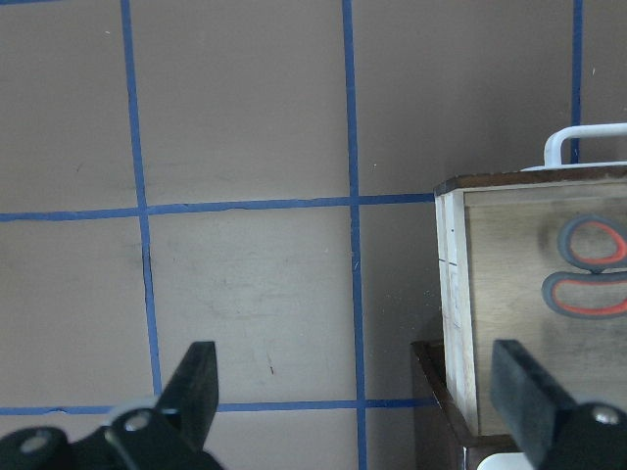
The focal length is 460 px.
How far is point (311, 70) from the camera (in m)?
0.491
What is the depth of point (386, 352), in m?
0.520
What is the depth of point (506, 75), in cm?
48.5
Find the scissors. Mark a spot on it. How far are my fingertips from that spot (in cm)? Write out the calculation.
Where the fingertips would meet: pixel (354, 344), depth ≈ 15.9 cm
Scissors: pixel (554, 286), depth ≈ 38.1 cm
Ahead = object depth - fingertip depth = 38.1 - 15.9 = 22.2 cm
Right of the fingertips ≈ 18.2 cm
Down from the fingertips ≈ 0.5 cm
Total distance = √(ahead² + right² + down²) = √(22.2² + 18.2² + 0.5²) = 28.7 cm
